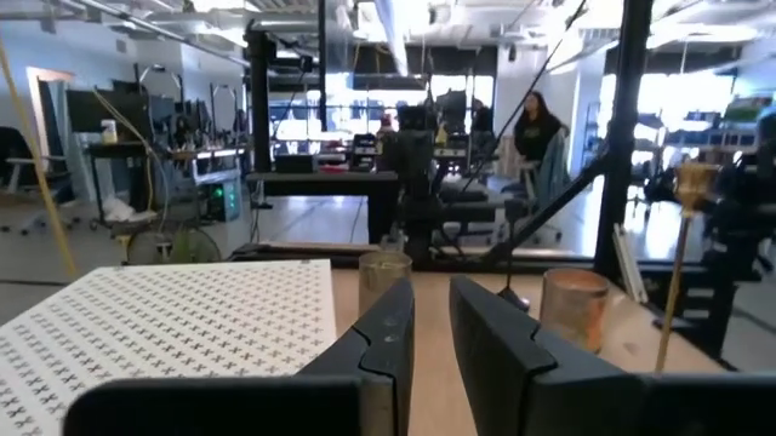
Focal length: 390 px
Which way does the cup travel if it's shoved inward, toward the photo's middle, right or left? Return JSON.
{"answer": "left"}
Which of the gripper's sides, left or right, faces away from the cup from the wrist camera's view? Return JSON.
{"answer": "left"}
